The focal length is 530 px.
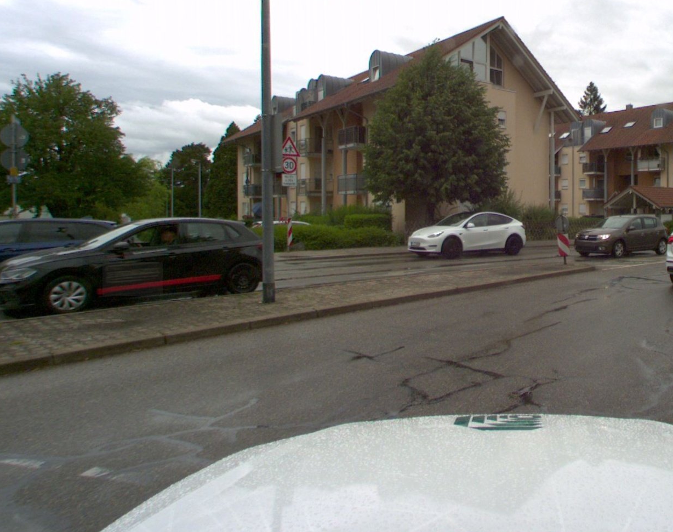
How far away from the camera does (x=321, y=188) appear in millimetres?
42284

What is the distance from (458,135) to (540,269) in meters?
11.8

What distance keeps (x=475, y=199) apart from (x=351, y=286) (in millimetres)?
16501

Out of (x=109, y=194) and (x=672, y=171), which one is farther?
(x=672, y=171)

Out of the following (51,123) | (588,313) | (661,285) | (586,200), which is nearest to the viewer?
(588,313)

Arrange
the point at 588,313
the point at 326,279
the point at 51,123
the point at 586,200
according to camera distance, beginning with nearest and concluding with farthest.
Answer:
the point at 588,313 < the point at 326,279 < the point at 51,123 < the point at 586,200

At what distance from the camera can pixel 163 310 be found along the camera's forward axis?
27.9 feet

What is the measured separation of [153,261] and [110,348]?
3282 mm

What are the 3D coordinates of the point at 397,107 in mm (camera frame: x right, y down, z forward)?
(2861, -7216, 24225)

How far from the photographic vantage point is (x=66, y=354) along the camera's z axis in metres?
6.42

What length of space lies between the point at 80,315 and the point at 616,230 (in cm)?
1530

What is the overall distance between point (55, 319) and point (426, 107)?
18.5 metres

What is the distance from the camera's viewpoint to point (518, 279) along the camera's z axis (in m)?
10.9

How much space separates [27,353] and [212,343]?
5.21ft

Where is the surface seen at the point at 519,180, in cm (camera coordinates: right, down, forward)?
(1181, -537, 3255)

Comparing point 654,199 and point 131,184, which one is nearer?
point 654,199

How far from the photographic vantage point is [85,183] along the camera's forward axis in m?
39.0

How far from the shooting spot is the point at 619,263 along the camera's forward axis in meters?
14.4

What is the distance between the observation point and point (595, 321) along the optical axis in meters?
6.85

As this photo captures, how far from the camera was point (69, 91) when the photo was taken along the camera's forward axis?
38295 millimetres

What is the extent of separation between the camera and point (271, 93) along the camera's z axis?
8.63 meters

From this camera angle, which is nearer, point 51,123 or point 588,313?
point 588,313

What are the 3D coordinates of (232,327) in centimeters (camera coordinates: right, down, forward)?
(-117, 73, 737)
